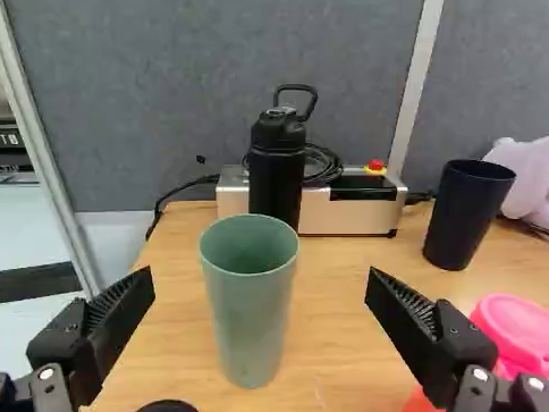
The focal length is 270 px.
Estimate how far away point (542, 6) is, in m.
0.531
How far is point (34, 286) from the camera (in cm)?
133.9
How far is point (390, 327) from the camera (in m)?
0.151
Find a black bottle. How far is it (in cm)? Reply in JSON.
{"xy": [277, 174], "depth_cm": 33.1}
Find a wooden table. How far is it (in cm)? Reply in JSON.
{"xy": [330, 349], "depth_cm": 32.5}
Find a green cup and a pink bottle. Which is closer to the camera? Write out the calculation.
Green cup: pixel (251, 319), depth ≈ 22.6 cm
Pink bottle: pixel (524, 343), depth ≈ 14.6 cm
Compare the depths: 14.6 < 22.6
Answer: pink bottle
